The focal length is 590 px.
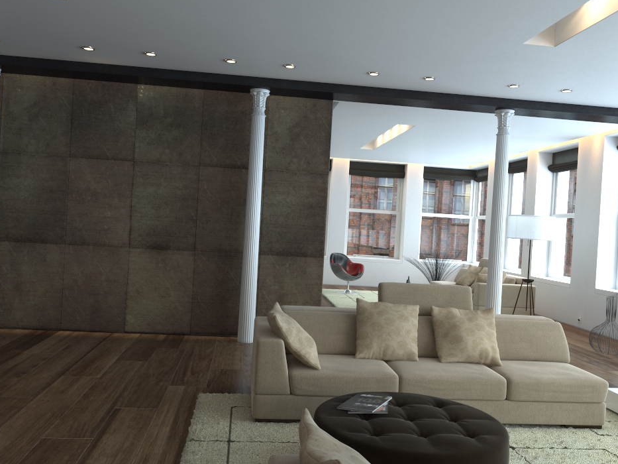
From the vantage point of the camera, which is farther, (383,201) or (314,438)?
(383,201)

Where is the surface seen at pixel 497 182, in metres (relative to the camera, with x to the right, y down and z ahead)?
(2.26, -0.59, 7.03)

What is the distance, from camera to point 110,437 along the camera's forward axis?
11.9 feet

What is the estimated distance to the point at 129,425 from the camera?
385cm

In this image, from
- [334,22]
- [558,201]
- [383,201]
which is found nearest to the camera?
[334,22]

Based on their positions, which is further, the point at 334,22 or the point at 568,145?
the point at 568,145

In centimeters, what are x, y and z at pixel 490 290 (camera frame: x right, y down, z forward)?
(218, 70, 704)

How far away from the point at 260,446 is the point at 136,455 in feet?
2.38

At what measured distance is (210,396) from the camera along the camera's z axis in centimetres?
449

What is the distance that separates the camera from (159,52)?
19.1 ft

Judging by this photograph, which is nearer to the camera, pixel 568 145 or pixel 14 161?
pixel 14 161

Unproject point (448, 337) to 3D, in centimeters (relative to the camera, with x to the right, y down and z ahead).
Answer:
(108, 82, 457)

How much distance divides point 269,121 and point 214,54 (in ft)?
4.53

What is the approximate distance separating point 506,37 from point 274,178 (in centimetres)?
317

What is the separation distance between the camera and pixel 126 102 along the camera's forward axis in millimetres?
6823

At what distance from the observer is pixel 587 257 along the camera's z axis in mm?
9170

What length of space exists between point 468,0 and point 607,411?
3.37m

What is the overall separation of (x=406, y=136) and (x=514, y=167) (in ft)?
12.0

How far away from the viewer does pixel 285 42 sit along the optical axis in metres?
5.26

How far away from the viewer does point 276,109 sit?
7.01 m

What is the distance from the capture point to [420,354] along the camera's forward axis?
4.62 metres

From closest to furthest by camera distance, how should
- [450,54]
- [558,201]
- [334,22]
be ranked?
1. [334,22]
2. [450,54]
3. [558,201]

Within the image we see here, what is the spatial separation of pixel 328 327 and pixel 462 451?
6.43 feet
